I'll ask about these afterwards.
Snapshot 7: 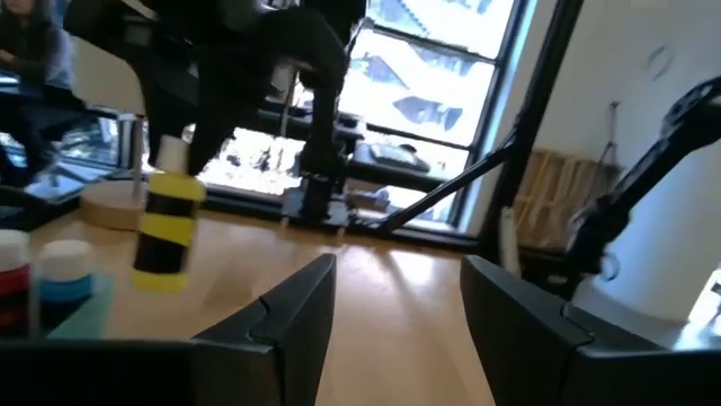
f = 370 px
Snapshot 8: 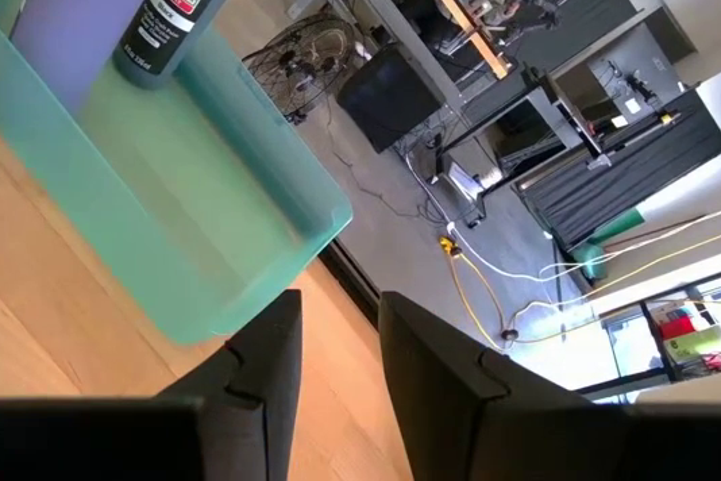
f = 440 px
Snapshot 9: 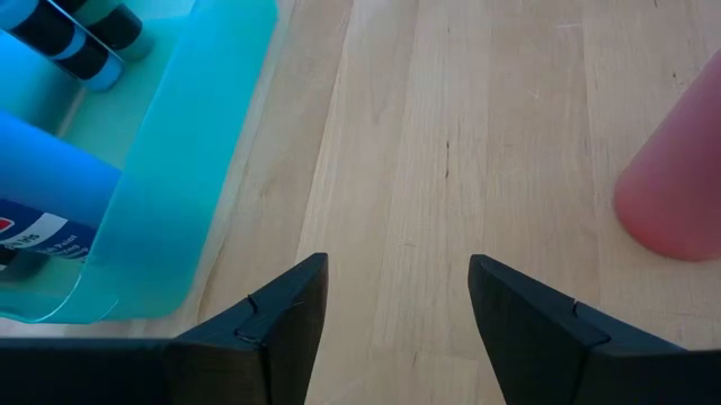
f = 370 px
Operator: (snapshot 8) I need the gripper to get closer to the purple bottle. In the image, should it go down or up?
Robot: up
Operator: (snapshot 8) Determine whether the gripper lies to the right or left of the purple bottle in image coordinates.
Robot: right
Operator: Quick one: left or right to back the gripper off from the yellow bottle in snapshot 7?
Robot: right
